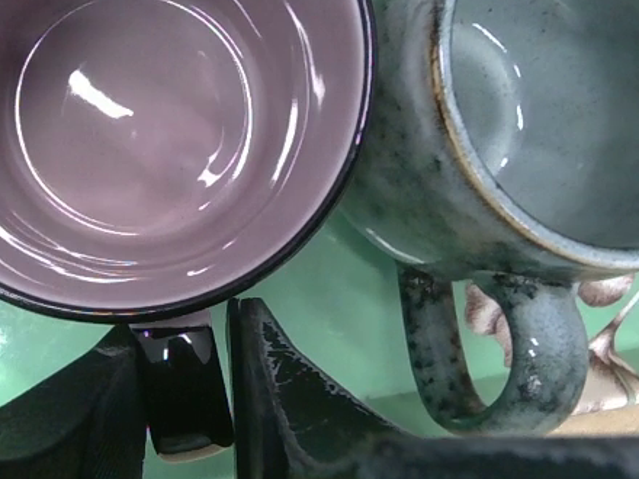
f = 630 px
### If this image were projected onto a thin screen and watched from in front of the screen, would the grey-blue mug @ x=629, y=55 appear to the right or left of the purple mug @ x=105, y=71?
Right

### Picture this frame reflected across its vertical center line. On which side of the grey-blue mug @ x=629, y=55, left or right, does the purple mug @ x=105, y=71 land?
Right

